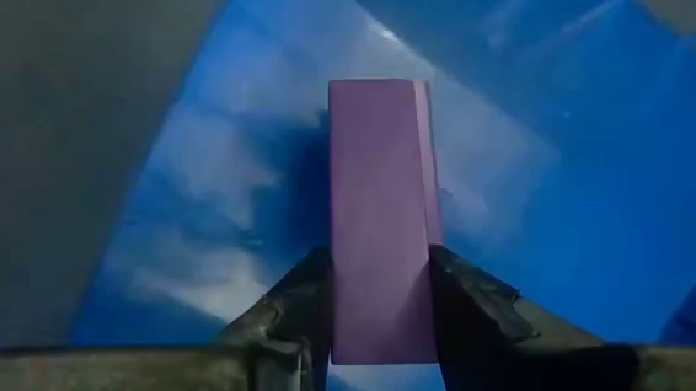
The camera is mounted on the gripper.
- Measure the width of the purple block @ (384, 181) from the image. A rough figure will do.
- Approximately 1 inch
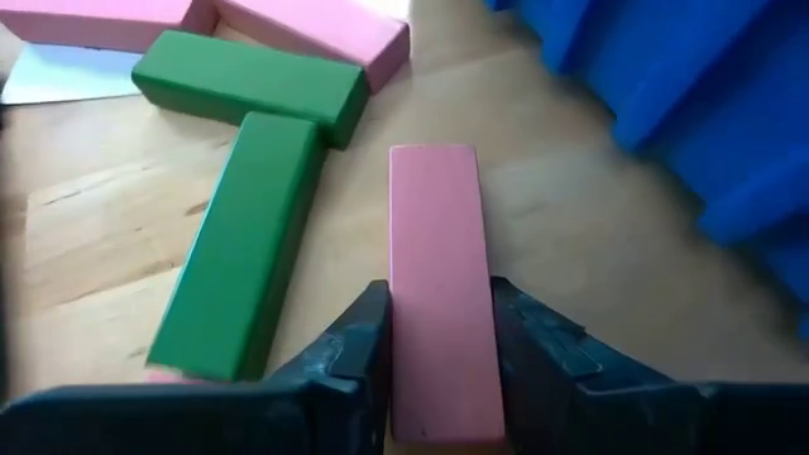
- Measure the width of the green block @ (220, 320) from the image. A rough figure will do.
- Approximately 1 inch
